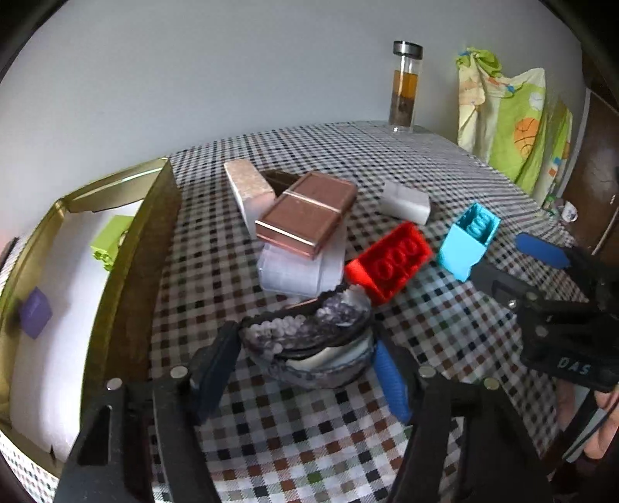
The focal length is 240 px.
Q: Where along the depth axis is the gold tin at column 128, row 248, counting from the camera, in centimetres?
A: About 11.7 cm
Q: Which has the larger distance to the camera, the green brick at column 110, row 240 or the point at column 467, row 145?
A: The point at column 467, row 145
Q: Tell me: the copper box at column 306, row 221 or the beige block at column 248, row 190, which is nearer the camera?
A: The copper box
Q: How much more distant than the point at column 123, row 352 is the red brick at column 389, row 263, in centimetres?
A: About 4.2 cm
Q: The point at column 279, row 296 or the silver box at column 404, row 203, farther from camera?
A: The silver box at column 404, row 203
